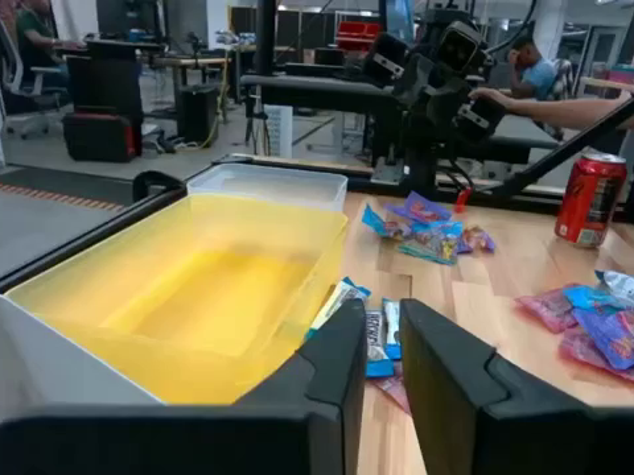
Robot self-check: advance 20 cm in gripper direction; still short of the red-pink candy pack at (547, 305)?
Yes

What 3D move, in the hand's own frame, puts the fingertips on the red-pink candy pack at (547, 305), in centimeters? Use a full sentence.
In the end effector's own frame, reaching the red-pink candy pack at (547, 305) takes a move of 19.7 cm right, 15.6 cm down and 29.3 cm forward.

